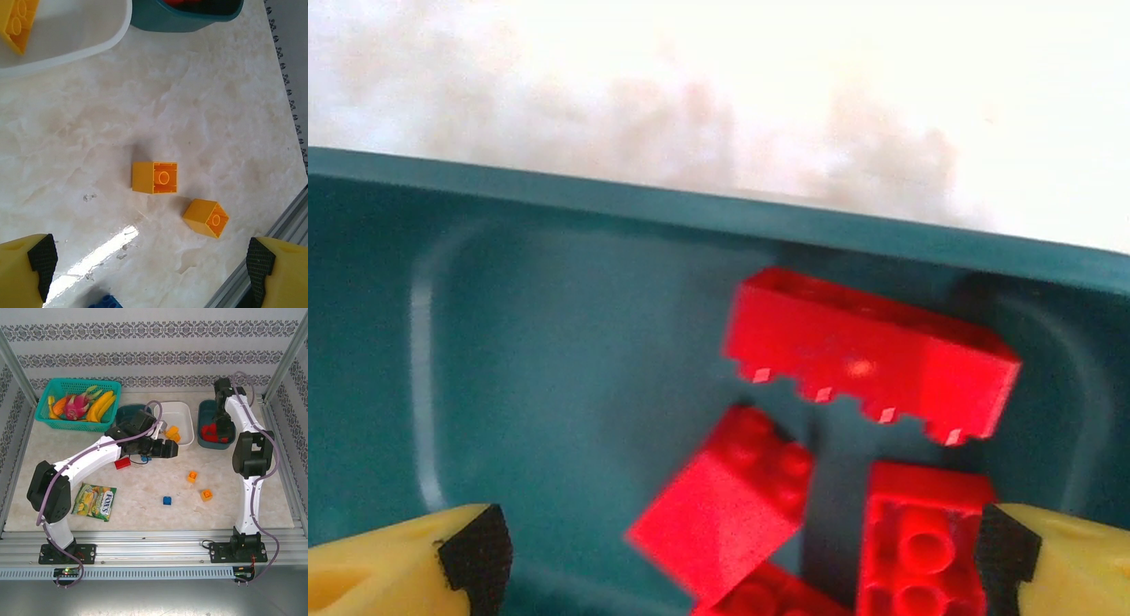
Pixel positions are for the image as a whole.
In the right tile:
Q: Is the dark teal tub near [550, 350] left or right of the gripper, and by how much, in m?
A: Left 0.064 metres
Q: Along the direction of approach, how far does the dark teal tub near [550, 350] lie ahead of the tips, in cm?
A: 9.1 centimetres
